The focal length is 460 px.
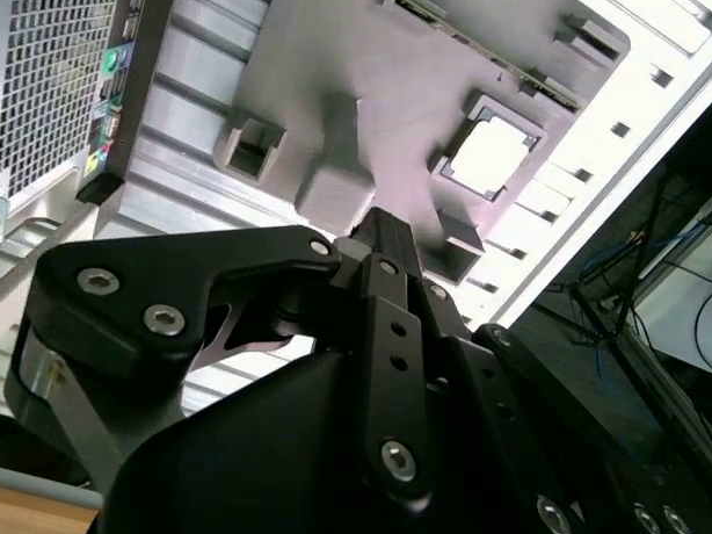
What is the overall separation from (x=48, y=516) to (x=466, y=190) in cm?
91.3

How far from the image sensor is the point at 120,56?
0.266 meters

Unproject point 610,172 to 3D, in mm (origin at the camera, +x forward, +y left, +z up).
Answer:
(348, -194, 72)

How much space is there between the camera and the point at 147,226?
36.7cm

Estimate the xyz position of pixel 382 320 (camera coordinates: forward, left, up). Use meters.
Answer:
(0.096, -0.005, -0.011)

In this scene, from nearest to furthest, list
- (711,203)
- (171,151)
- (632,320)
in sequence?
1. (171,151)
2. (711,203)
3. (632,320)

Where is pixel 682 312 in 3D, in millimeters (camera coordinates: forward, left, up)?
(1323, -942, -132)

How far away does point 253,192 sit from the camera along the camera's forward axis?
0.353 meters

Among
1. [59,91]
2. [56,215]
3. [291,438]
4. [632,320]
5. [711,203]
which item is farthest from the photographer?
[632,320]

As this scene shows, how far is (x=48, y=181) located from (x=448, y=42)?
250 millimetres

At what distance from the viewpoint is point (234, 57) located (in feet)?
0.985

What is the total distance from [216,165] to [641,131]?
0.313 m

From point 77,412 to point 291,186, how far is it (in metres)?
0.288

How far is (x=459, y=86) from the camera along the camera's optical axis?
1.008 feet

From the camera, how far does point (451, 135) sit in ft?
1.066

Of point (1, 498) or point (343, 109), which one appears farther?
point (1, 498)

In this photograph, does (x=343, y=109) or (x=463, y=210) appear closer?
(x=343, y=109)

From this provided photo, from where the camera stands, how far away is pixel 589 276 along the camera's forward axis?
4.260 ft

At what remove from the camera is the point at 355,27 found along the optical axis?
0.940ft

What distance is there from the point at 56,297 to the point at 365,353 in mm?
52

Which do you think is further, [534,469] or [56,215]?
[56,215]

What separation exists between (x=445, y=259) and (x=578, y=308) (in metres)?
1.109

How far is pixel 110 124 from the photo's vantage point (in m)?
0.294
